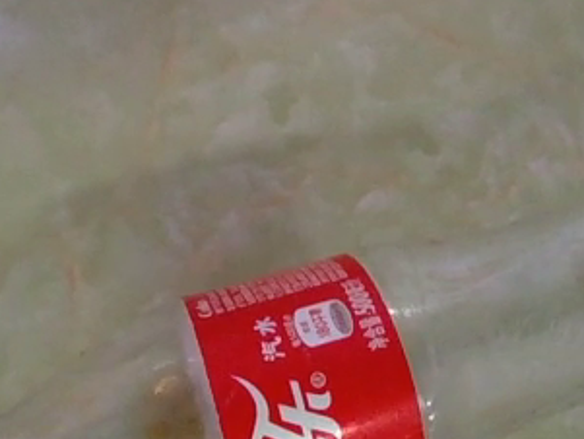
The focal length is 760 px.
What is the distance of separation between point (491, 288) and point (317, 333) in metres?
0.049

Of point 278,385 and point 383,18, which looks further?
point 383,18

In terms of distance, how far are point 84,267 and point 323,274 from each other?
0.079 meters

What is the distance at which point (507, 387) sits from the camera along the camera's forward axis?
19.4cm

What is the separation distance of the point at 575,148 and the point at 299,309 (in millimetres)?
137

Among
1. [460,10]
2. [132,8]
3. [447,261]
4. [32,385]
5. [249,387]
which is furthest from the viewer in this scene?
[460,10]

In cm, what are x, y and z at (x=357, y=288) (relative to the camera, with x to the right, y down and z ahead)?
(1.6, 1.7, 19.1)

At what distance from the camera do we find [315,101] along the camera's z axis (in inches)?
10.02

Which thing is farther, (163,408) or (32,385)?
(32,385)

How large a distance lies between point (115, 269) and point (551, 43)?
0.570 ft

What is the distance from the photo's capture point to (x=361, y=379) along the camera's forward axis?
7.06 inches

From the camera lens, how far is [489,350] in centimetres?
19.2

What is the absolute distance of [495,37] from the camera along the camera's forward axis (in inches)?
10.65

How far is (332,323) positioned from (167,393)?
41mm

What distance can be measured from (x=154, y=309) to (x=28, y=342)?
0.121 feet

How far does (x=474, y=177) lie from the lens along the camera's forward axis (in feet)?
0.853

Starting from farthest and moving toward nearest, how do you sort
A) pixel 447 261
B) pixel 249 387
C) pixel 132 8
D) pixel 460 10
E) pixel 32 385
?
pixel 460 10, pixel 132 8, pixel 32 385, pixel 447 261, pixel 249 387

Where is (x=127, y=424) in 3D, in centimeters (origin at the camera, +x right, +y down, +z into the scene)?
(-3.7, 4.6, 17.9)

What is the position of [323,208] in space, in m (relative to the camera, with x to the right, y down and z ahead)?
(0.010, -0.004, 0.249)

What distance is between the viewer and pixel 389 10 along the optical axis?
10.43 inches

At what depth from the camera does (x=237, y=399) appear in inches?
6.87

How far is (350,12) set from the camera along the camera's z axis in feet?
0.861

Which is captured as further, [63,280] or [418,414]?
[63,280]
